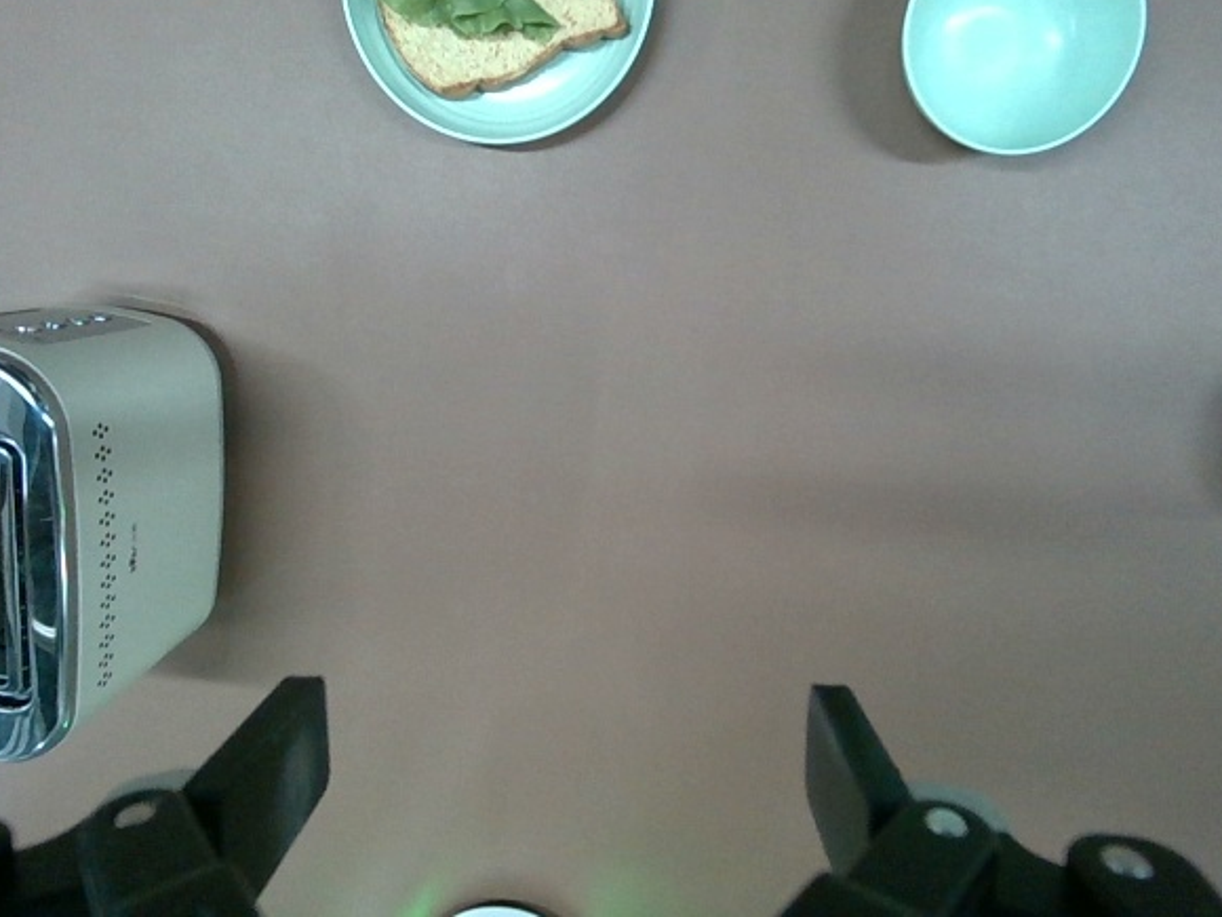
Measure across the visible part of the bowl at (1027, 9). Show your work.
Real size ≈ 13.4 cm
Edge pixels: (904, 30), (1145, 30)
Apparent size = 1145 - 904 = 241 px
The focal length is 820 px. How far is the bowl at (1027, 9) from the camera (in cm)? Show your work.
Depth = focal length * real size / apparent size = 820 * 13.4 / 241 = 45.6 cm
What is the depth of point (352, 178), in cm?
56.4
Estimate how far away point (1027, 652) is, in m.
0.608
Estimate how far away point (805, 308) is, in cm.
56.4
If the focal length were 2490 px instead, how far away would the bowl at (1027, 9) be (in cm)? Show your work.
Depth = focal length * real size / apparent size = 2490 * 13.4 / 241 = 138.4 cm
